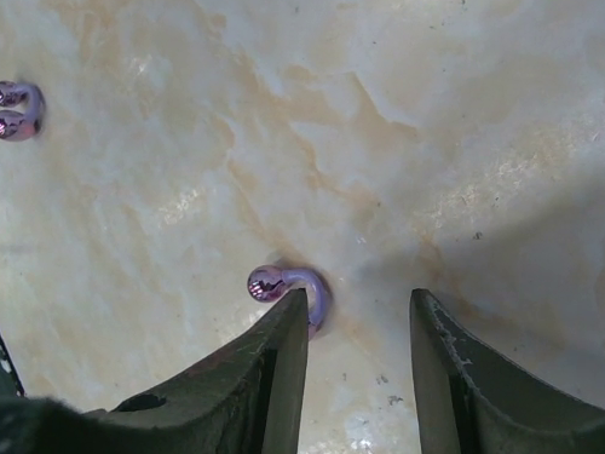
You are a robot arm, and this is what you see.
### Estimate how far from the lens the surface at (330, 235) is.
0.165 metres.

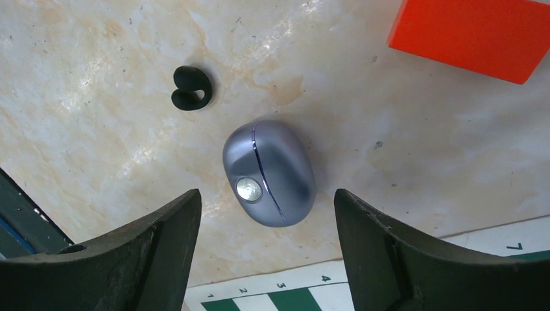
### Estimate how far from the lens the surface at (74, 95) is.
0.199 metres.

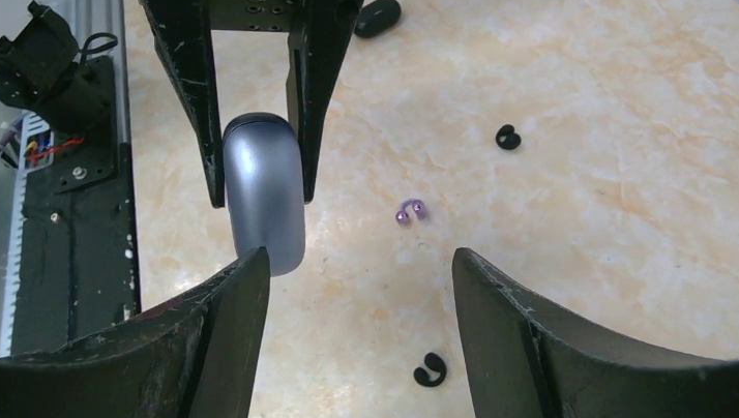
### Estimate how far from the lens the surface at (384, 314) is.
0.386 metres.

